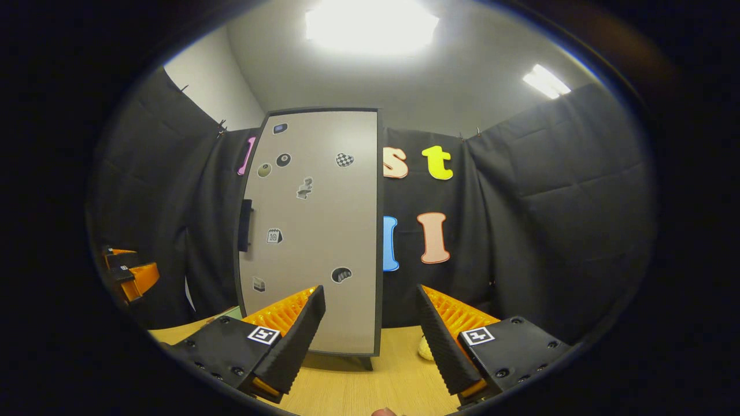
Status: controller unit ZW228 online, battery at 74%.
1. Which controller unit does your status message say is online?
The controller unit that is online is ZW228.
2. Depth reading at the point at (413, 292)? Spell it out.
Thirty-eight inches.
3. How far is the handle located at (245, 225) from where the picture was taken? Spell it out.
Fifteen inches.
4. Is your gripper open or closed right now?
It's open
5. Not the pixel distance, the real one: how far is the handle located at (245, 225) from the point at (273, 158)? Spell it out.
Nine inches.
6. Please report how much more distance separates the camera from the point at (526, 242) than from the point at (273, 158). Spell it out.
Seven inches.
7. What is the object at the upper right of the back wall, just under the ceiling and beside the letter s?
A letter t
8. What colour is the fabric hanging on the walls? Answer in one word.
Black
